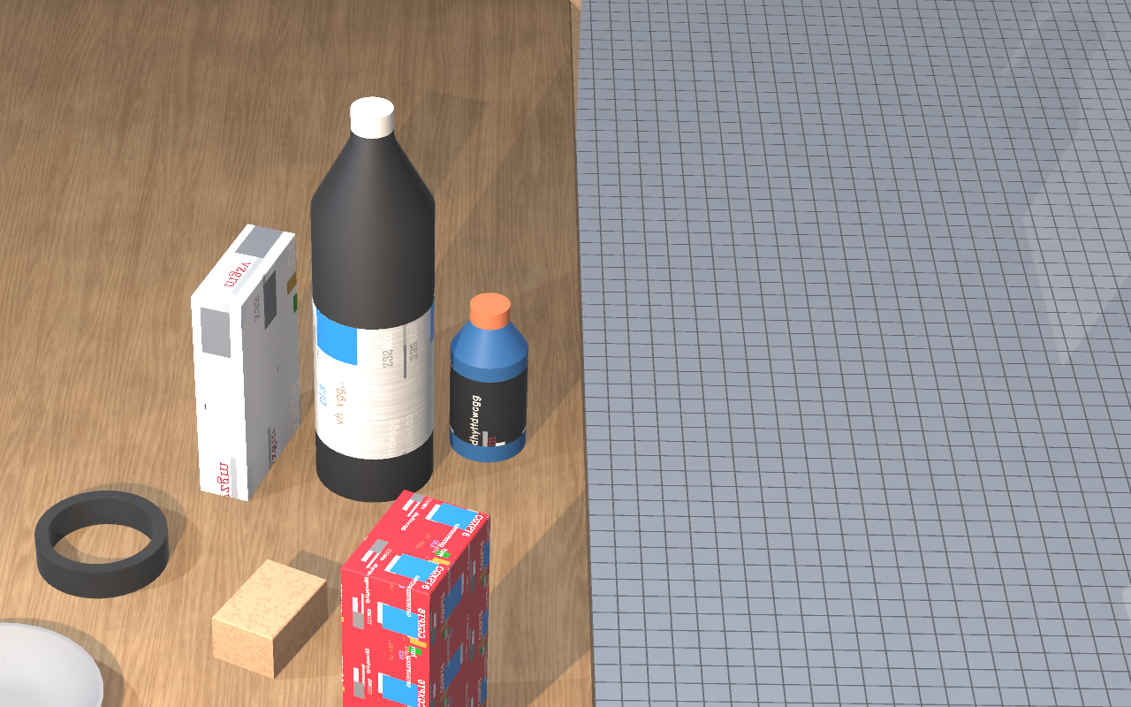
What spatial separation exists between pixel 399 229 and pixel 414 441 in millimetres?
188

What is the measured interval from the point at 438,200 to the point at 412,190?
1.547ft

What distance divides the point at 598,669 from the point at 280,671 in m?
0.992

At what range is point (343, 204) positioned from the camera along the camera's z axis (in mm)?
2053

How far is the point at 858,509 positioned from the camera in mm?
3214

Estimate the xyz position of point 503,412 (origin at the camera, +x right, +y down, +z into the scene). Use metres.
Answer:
(-0.047, 0.044, 2.204)

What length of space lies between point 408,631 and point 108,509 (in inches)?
14.86

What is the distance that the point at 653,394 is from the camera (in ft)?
11.086

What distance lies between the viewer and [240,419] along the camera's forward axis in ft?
7.012

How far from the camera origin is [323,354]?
2.128 metres

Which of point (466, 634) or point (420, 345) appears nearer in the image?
point (466, 634)

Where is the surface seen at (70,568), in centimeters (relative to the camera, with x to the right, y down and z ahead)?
(-34.8, 15.1, 207.1)

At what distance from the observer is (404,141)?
8.568 feet

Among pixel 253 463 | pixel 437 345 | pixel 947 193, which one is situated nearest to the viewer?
pixel 253 463

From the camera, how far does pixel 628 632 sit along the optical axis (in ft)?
9.949

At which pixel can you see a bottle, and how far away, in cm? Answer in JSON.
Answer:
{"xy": [373, 315], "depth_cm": 208.8}

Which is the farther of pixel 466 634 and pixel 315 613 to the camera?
pixel 315 613

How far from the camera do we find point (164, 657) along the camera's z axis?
2.034 meters
